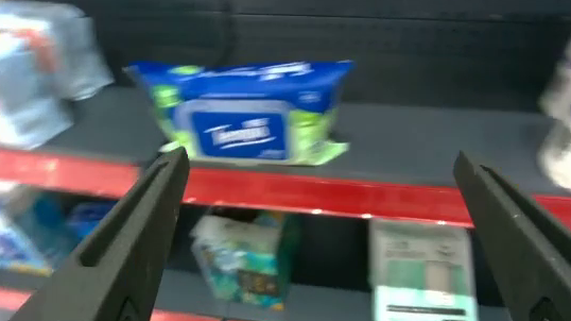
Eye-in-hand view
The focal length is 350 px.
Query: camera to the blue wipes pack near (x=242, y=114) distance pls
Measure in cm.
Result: 33.6 centimeters
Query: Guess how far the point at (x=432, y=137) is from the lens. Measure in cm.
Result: 40.3 centimeters
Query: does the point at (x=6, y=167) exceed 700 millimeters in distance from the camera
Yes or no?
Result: no
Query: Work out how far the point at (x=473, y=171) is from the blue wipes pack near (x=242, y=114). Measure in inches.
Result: 9.8 inches
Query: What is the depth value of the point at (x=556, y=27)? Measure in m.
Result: 0.516 meters
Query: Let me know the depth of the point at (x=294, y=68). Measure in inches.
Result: 13.1 inches
